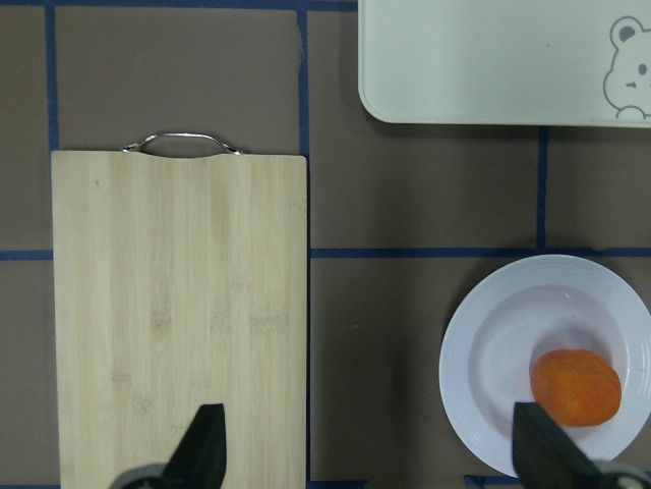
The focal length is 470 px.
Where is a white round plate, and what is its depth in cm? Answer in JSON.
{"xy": [545, 303], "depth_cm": 46.5}
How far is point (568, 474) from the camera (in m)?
0.111
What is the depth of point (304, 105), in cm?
47.6
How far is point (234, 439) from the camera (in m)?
0.463
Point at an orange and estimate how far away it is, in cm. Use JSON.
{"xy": [575, 384], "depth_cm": 44.5}
